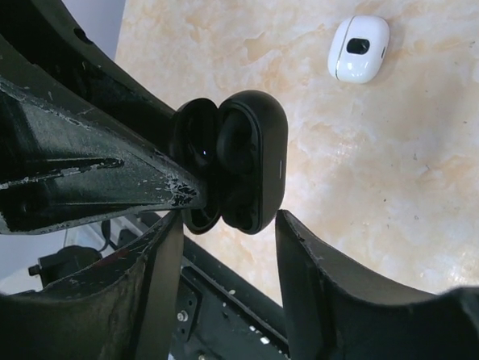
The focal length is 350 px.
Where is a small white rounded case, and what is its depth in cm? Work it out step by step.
Location: (363, 33)
Edges: (347, 81), (369, 15)
Size in the image = sqrt((369 - 347)^2 + (81 - 15)^2) = 70 px
Physical size ≈ 5.3 cm
Distance = focal length * physical size / size in the image = 350 * 5.3 / 70 = 26.5 cm
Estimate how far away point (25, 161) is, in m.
0.14
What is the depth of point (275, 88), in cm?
36.1
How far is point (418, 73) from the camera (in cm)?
26.7
